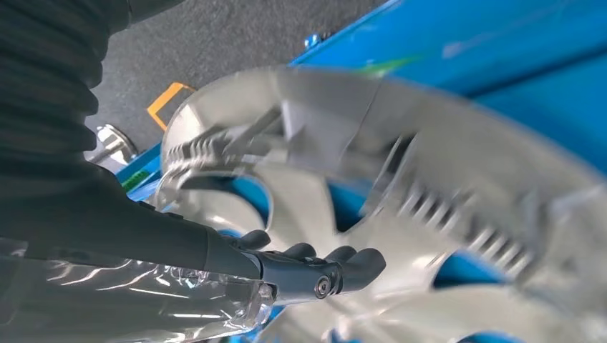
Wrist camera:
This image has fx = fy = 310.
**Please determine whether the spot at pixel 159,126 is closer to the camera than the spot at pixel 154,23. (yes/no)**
No.

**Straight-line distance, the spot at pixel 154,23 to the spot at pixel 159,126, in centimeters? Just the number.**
48

